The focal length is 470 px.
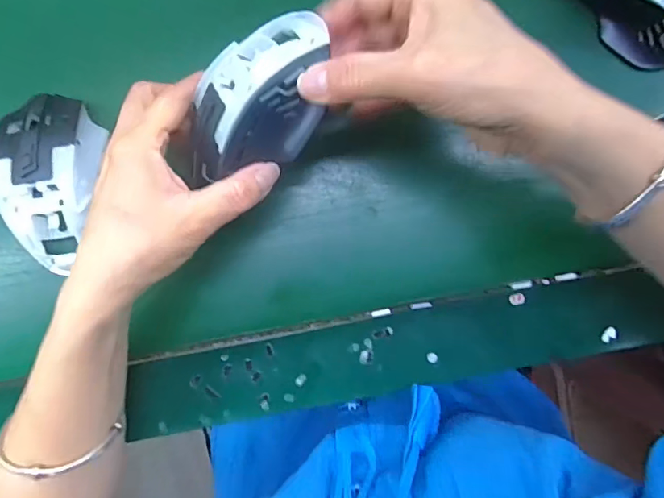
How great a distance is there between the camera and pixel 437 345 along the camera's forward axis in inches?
12.64

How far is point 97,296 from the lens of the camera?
0.759 ft

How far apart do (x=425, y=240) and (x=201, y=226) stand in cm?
15.4

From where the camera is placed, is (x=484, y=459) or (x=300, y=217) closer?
(x=484, y=459)

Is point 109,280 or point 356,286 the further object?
point 356,286

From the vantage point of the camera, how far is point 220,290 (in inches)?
13.13

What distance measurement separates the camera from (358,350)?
32.0 cm

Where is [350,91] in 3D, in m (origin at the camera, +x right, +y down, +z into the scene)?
(0.008, -0.070, 0.205)

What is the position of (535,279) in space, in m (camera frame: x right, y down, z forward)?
(0.135, 0.019, 0.327)

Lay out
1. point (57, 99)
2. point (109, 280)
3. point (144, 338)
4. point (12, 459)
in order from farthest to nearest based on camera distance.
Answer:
point (144, 338)
point (57, 99)
point (12, 459)
point (109, 280)

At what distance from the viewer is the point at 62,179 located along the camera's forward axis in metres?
0.286

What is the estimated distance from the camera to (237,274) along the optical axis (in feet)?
1.087

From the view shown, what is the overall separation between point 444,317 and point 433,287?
0.021 metres

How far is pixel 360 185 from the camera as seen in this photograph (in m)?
0.319

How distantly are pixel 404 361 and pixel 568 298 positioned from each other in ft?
0.376

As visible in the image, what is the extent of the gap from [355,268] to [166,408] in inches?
6.22

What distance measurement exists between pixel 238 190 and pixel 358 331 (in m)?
0.136

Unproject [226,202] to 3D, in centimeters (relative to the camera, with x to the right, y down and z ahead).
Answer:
(-5.3, -2.4, 23.5)

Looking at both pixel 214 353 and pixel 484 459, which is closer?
pixel 484 459

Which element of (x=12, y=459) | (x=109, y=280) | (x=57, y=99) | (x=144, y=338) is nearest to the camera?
(x=109, y=280)

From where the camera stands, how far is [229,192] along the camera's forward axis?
235mm

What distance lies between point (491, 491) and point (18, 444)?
24.8 centimetres

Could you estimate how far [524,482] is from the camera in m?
0.248
